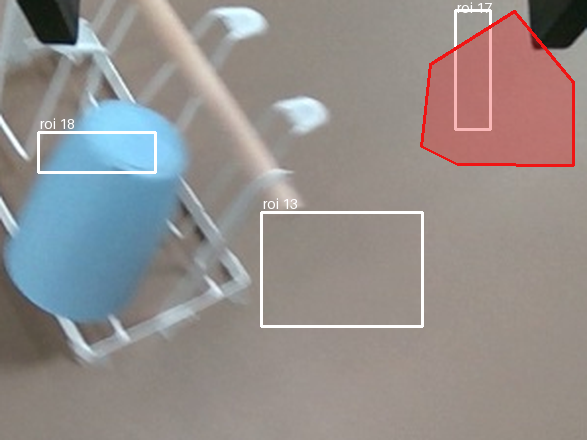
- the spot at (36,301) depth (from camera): 41.7cm
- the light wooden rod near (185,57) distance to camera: 39.1cm
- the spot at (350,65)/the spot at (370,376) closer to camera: The spot at (370,376)
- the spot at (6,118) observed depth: 52.8cm
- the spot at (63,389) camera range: 45.3cm
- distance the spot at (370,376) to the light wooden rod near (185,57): 28.3cm
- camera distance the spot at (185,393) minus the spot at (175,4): -17.6cm
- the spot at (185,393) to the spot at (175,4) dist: 34.5cm
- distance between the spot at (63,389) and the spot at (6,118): 19.8cm
